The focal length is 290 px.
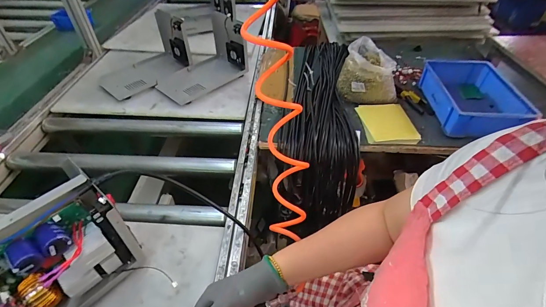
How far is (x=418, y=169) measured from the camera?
123.9 centimetres

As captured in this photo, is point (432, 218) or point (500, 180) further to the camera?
point (432, 218)

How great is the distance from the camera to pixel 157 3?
156.4cm

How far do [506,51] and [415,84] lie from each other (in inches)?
20.57

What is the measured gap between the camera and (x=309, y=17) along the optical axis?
2.217m

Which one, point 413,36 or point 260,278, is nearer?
point 260,278

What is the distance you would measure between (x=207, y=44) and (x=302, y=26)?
132.1cm

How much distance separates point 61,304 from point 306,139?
61.3 cm

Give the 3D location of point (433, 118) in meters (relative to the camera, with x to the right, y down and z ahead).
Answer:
(0.467, -0.103, 0.846)

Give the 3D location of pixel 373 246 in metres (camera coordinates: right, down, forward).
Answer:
(0.147, 0.135, 0.424)

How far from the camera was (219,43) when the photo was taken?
1021 mm

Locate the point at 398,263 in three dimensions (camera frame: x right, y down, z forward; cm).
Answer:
(12.0, 10.5, 27.9)

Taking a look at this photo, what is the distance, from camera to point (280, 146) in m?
0.803

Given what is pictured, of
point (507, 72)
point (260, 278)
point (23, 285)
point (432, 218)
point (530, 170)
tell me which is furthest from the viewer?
point (507, 72)

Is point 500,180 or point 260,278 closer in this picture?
point 500,180

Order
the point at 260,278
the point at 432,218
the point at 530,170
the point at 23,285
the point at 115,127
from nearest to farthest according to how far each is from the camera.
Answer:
the point at 530,170
the point at 432,218
the point at 260,278
the point at 23,285
the point at 115,127

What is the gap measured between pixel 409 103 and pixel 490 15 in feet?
2.287

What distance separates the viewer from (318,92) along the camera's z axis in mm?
905

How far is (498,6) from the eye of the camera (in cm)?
117.5

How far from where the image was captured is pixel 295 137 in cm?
79.0

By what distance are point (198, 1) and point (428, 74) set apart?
50.01 inches

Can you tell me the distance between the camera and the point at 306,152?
83.8 cm

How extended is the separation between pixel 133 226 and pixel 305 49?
91.7 centimetres
